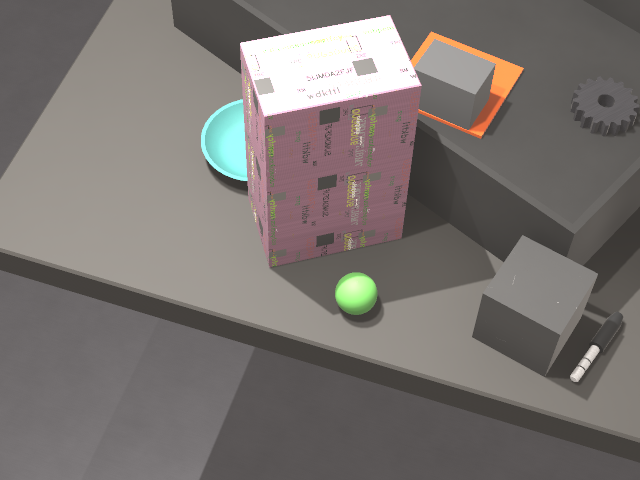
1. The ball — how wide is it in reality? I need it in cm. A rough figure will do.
3
